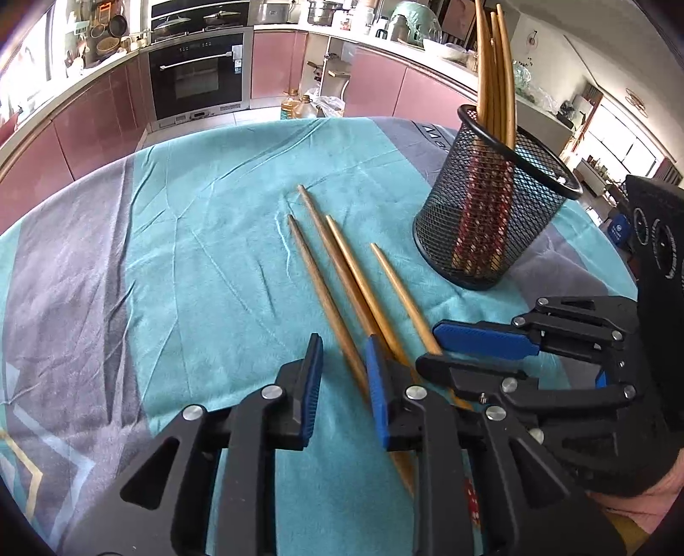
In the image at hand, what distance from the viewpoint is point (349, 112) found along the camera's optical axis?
1110mm

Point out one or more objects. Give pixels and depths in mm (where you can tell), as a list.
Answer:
- mesh cup [492,214]
- teal cloth [205,240]: 142 mm

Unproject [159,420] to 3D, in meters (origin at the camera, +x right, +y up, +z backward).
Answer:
(-0.083, -0.064, -0.084)

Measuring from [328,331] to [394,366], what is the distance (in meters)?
0.04

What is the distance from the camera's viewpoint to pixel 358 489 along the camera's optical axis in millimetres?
85

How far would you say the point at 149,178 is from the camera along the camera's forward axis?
0.16m

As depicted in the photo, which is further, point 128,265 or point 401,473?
point 128,265

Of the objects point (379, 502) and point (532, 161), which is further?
point (532, 161)

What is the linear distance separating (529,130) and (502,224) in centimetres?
73.8

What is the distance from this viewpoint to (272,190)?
0.17 metres

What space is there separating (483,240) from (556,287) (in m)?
0.12

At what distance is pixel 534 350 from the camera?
100 mm

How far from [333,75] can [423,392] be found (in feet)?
5.31

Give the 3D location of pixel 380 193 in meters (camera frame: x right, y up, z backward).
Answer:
(0.028, 0.064, -0.192)

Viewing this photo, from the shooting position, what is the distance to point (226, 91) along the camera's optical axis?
1.52 metres

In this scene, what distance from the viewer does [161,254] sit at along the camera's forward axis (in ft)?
0.43

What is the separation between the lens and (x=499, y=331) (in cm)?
11.1

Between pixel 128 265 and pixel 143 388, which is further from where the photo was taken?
pixel 128 265
